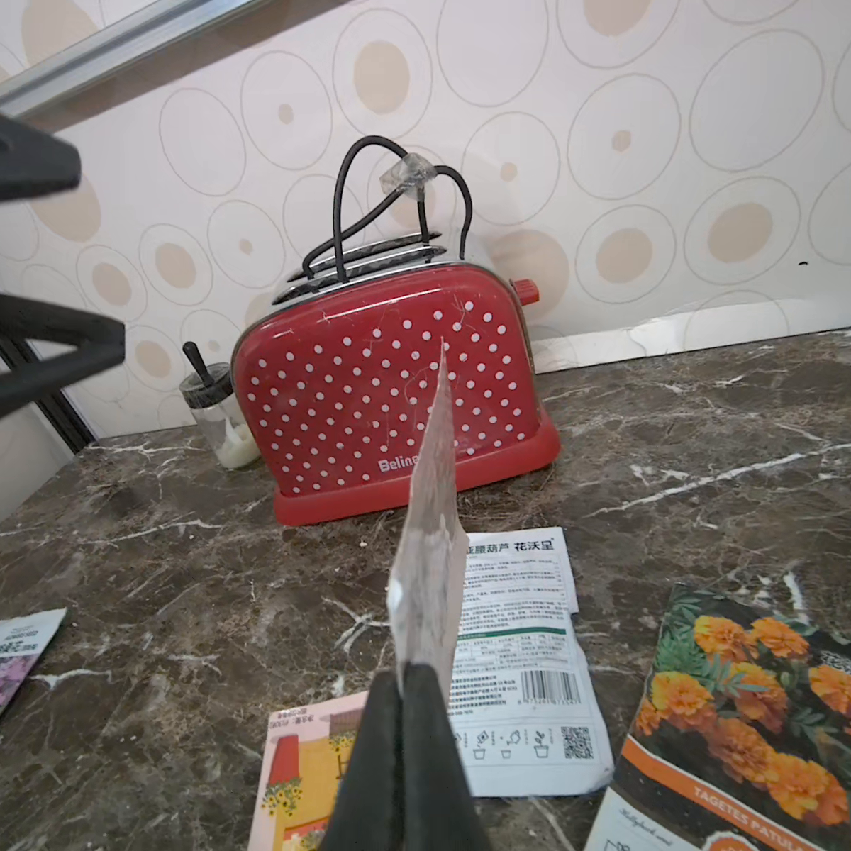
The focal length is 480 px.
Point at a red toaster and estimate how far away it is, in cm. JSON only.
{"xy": [337, 362], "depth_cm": 37.1}
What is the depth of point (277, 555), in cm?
44.4
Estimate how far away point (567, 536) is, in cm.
37.1
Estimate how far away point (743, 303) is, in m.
0.54
